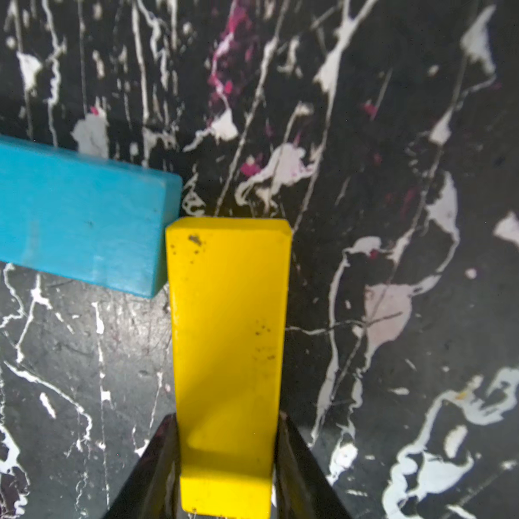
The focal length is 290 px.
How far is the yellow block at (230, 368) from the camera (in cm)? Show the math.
Actual size ~ 2.9 cm
Endpoints: (173, 367), (281, 369)
Size in pixels = sqrt((281 - 173)**2 + (369 - 367)**2) = 108 px
Distance from the camera = focal length * actual size / size in pixels = 290 * 2.9 / 108 = 7.8 cm
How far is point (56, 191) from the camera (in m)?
0.071
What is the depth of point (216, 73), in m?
0.072
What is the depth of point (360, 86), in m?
0.069
